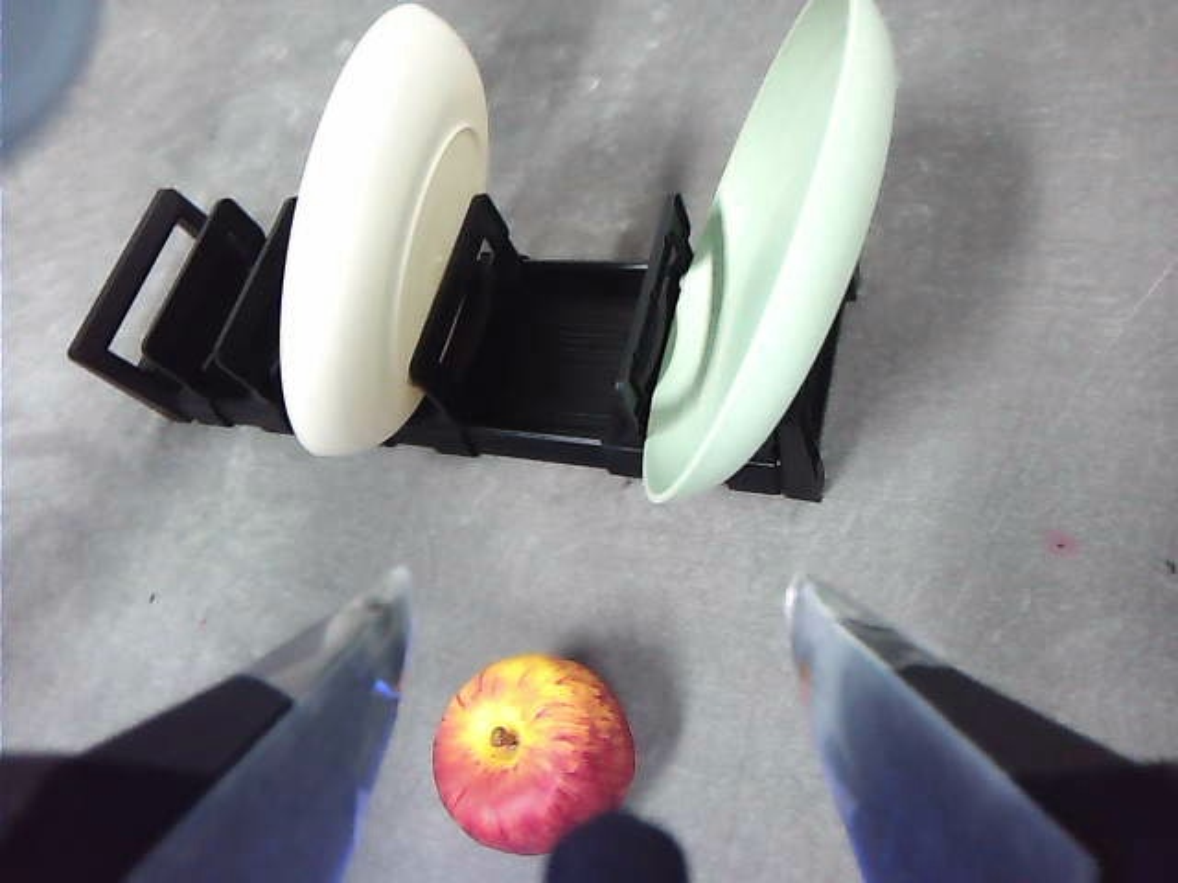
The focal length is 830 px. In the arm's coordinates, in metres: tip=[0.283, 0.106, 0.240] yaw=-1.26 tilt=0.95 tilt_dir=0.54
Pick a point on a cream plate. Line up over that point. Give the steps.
Cream plate: pixel (378, 229)
Going straight down, the gripper lands at: (769, 800)
Error right in the picture ≈ -0.103 m
Error up in the picture ≈ 0.169 m
Picture right, in the arm's axes = (cos(yaw), sin(yaw)) = (cos(-1.26), sin(-1.26)) = (0.306, -0.952)
Picture up, in the arm's axes = (-sin(yaw), cos(yaw)) = (0.952, 0.306)
Move = error right · picture right + error up · picture up = -0.103 · (0.306, -0.952) + 0.169 · (0.952, 0.306) = (0.129, 0.150) m
Goal = tip + move = (0.283, 0.106) + (0.129, 0.150) = (0.412, 0.256) m
Length of the move = √(0.129² + 0.150²) = 0.198 m
Lined up before the move (within 0.02 m)? 0.198 ≥ 0.02, so no
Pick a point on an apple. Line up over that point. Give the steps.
Apple: pixel (536, 751)
Going straight down, the gripper lands at: (769, 800)
Error right in the picture ≈ -0.073 m
Error up in the picture ≈ 0.010 m
Picture right, in the arm's axes = (cos(yaw), sin(yaw)) = (cos(-1.26), sin(-1.26)) = (0.306, -0.952)
Picture up, in the arm's axes = (-sin(yaw), cos(yaw)) = (0.952, 0.306)
Move = error right · picture right + error up · picture up = -0.073 · (0.306, -0.952) + 0.010 · (0.952, 0.306) = (-0.013, 0.073) m
Goal = tip + move = (0.283, 0.106) + (-0.013, 0.073) = (0.270, 0.179) m
Length of the move = √((-0.013)² + 0.073²) = 0.074 m
Lined up before the move (within 0.02 m)? 0.074 ≥ 0.02, so no
